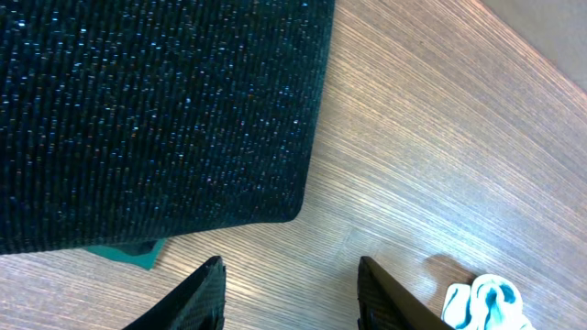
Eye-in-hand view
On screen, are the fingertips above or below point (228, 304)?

Above

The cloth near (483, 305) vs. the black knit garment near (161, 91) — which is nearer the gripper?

The black knit garment

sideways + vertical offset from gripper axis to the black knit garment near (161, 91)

47 mm left and 49 mm up

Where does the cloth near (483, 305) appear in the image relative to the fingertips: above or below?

Below

